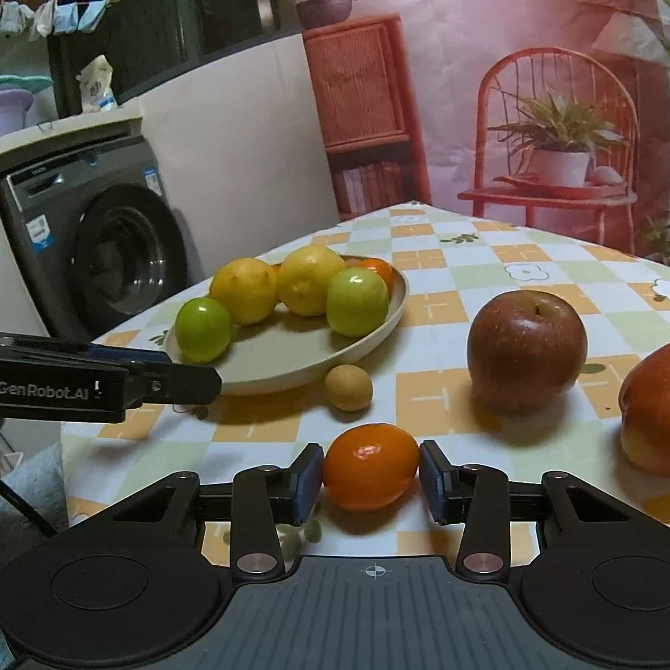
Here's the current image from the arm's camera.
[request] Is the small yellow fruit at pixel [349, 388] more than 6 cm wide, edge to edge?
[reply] Nope.
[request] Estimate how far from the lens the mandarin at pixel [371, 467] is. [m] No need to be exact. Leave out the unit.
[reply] 0.13
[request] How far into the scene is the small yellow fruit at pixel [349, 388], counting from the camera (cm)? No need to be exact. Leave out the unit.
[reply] 21
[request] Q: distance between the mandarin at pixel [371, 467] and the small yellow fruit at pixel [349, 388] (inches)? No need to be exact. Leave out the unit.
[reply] 3
